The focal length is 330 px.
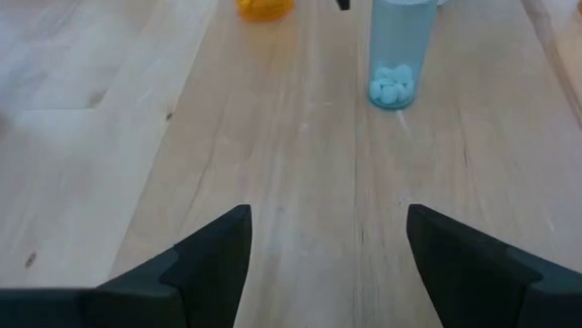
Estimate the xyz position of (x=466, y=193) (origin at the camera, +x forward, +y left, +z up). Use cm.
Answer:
(12.5, -6.9, -1.1)

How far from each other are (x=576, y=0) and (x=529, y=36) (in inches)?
1.67

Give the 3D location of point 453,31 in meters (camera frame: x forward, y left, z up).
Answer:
(0.176, -0.089, 0.072)

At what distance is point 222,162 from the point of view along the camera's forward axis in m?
0.150

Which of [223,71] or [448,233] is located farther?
[223,71]

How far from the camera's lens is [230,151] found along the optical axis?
15.3 cm

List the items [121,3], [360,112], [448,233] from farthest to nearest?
[121,3]
[360,112]
[448,233]

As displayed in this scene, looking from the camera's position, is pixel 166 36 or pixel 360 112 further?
pixel 166 36

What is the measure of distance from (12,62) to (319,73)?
203 mm

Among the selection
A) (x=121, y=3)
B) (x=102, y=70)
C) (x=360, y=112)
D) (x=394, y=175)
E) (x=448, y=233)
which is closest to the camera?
(x=448, y=233)

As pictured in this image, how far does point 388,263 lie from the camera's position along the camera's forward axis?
11.5 centimetres

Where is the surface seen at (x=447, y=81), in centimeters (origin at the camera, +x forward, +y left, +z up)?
(15.7, -7.7, 4.0)

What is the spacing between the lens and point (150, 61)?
199mm

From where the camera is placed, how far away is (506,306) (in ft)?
0.201

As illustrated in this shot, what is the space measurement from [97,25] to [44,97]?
0.224 ft

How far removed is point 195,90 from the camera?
17.9 cm

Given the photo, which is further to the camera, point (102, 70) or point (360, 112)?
point (102, 70)

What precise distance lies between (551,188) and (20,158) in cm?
24.2

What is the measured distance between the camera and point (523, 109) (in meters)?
0.142

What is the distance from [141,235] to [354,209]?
87 mm

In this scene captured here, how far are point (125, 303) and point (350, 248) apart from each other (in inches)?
3.50

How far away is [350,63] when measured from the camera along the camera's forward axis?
0.571 ft

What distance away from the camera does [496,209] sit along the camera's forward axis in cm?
12.0
